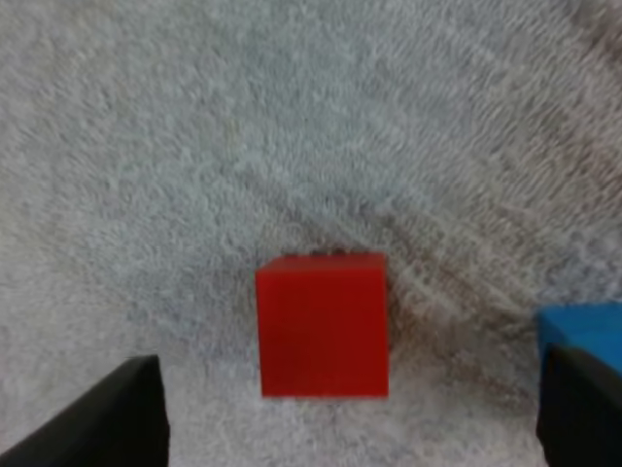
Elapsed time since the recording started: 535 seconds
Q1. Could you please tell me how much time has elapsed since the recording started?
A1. 535 seconds have elapsed since the recording started.

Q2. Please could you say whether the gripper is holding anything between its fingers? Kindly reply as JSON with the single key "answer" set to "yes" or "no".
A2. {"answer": "no"}

Q3. Tell me the distance between the camera and the blue cube @ 582,336. Use mm. Leave out the unit.
A3. 177

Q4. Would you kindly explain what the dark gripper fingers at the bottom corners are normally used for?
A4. They are normally used for grasping and holding objects.

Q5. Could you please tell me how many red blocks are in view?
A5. Just one

